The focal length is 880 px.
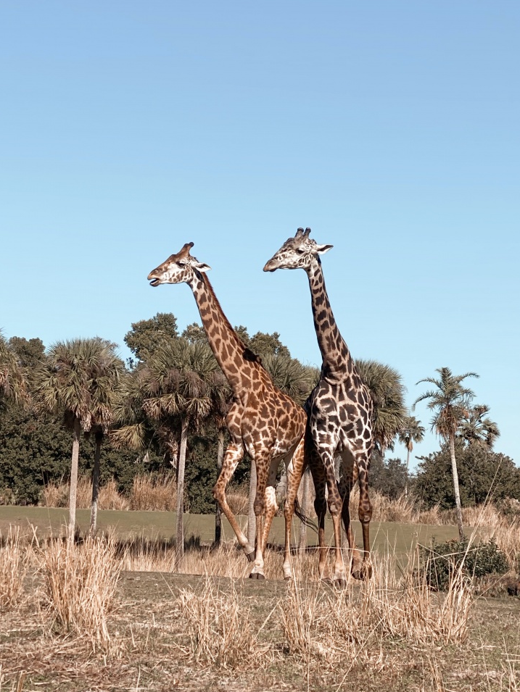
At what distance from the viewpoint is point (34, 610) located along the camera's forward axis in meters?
8.27

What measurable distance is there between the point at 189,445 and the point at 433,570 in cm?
1769

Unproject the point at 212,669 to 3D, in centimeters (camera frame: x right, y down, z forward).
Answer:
(-35, 238, 645)

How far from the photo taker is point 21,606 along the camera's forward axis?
835 cm

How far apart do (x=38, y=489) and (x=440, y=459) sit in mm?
20741

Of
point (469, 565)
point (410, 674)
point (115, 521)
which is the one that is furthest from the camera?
point (115, 521)

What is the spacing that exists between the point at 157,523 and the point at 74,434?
5360 millimetres

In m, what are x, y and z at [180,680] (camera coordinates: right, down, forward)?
(-0.56, 2.35, 6.17)

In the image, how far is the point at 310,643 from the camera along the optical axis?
22.1ft

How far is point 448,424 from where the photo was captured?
33.3m

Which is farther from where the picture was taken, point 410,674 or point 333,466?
point 333,466

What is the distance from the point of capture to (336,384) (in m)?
11.4

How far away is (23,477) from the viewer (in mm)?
45875

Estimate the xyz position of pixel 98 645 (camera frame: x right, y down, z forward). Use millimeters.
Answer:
(-1269, 2352, 6897)

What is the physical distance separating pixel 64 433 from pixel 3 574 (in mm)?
38551

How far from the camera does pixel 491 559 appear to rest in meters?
18.2

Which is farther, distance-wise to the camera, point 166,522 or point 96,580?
point 166,522

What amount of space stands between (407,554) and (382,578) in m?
0.40

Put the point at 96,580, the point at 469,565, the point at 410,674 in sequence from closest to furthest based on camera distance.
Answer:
the point at 410,674
the point at 96,580
the point at 469,565

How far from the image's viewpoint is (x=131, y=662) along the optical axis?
656cm

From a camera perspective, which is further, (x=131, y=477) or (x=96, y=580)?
(x=131, y=477)

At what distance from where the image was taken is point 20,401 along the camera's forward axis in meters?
28.0

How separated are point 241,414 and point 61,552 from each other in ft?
11.4
